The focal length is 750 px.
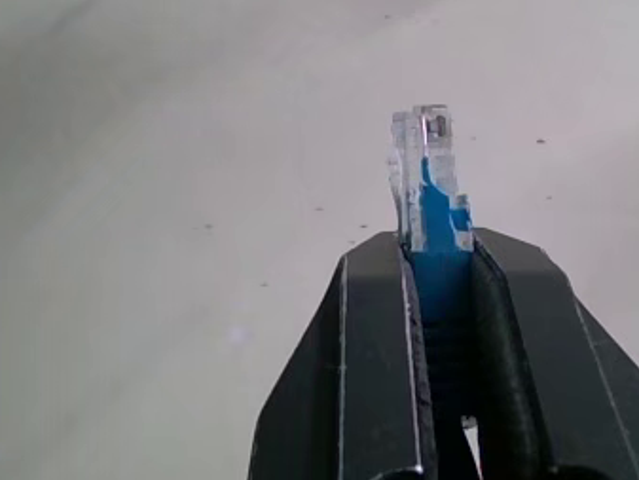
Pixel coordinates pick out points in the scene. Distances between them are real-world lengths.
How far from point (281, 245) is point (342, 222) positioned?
2.1 centimetres

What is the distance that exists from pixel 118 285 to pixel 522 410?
20.3cm

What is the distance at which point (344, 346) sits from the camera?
70mm

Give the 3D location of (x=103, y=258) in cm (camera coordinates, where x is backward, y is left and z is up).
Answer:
(-25.5, 7.1, -0.6)

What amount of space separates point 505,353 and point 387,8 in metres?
0.218

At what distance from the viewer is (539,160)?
22.4cm

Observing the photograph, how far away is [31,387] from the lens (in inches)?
9.59

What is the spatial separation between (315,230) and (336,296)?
0.524ft

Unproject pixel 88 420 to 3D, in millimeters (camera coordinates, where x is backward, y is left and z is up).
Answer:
(-233, 69, -54)

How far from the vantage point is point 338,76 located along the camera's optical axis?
26.1 cm

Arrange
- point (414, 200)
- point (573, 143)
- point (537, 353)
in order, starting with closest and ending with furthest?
point (537, 353) < point (414, 200) < point (573, 143)

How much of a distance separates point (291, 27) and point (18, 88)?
11.0 cm

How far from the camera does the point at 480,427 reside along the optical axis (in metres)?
0.077

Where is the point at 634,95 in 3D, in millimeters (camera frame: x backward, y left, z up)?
(-222, -97, 45)

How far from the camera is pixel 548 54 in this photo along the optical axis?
23.8cm

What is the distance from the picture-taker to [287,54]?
272 mm

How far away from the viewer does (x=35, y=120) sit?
28.7cm

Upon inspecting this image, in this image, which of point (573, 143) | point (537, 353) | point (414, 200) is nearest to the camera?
point (537, 353)

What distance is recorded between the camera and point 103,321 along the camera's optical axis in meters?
0.245

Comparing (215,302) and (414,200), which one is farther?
(215,302)

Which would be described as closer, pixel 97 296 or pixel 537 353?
pixel 537 353

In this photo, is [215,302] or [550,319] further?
[215,302]
